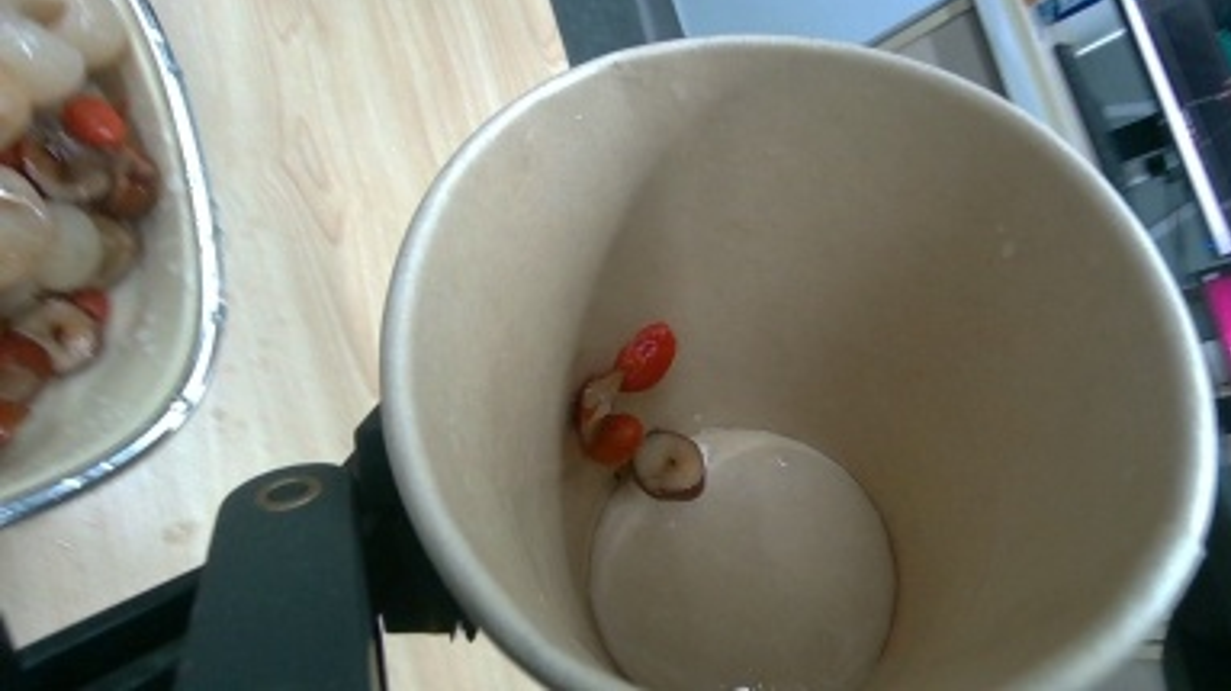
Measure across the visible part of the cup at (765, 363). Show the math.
Actual size ~ 7.9 cm
Opposite edges: (384, 363), (1200, 363)
Size in pixels = 1200 - 384 = 816 px
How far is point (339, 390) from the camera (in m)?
0.29
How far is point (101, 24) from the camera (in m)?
0.15
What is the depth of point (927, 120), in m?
0.09
